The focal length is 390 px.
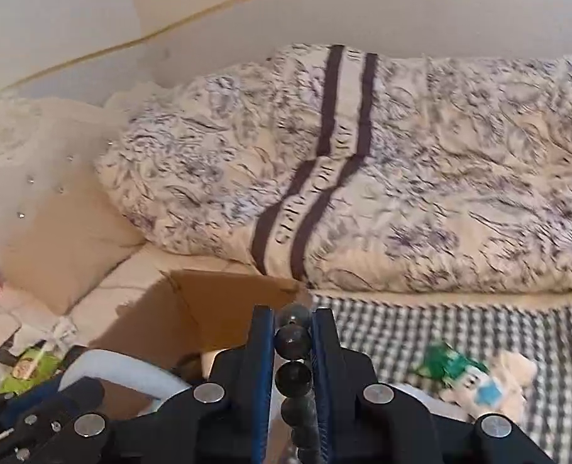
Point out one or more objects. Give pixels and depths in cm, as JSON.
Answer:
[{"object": "green packet", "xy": [443, 359], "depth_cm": 41.6}, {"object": "puffy flower quilt", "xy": [481, 174], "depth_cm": 66.1}, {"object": "black beads", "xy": [293, 378], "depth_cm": 11.8}, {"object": "small white soft toy", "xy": [493, 384], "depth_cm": 34.0}]

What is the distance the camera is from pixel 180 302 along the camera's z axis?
21.37 inches

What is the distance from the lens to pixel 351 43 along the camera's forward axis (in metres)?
1.175

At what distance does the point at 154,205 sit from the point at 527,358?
32.70 inches

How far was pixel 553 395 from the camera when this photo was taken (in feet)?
1.102

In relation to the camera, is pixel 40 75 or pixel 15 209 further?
pixel 40 75

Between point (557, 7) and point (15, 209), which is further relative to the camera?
point (15, 209)

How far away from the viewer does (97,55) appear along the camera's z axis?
1401mm

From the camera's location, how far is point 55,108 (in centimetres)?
121.6

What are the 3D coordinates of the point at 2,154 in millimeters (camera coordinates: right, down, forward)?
(-962, -251, 1037)

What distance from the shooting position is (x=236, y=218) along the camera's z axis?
2.501 feet

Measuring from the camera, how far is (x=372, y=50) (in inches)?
45.47

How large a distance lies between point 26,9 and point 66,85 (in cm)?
38.9

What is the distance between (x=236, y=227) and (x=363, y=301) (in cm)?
29.2

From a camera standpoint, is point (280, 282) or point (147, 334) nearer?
point (280, 282)

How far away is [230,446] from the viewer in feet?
0.232

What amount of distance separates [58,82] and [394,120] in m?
1.268

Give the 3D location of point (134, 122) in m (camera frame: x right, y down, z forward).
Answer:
(-0.427, -0.307, 1.005)
